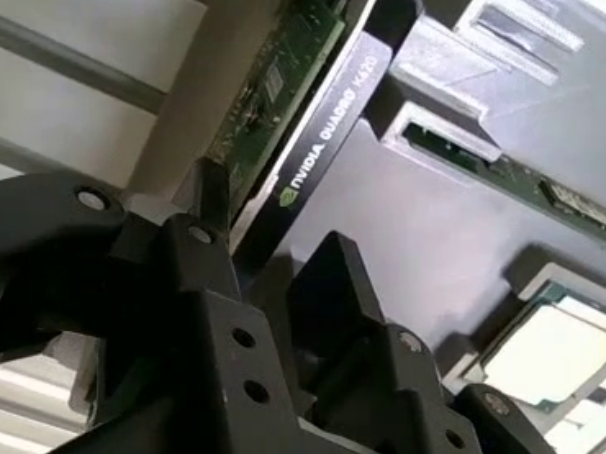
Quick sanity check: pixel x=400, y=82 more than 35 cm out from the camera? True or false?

false

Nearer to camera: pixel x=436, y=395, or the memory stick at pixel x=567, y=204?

pixel x=436, y=395

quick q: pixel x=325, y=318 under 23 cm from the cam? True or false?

true

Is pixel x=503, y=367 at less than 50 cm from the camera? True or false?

true

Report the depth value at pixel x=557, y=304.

24.6 cm

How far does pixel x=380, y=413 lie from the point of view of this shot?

10.5 cm

